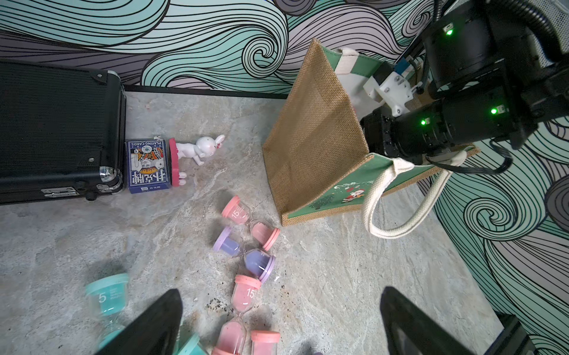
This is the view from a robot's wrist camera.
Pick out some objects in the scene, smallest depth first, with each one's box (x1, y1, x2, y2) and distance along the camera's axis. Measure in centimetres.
1. blue playing cards box: [126, 139, 170, 193]; 34.5 cm
2. white rabbit figurine: [176, 135, 225, 166]; 37.8 cm

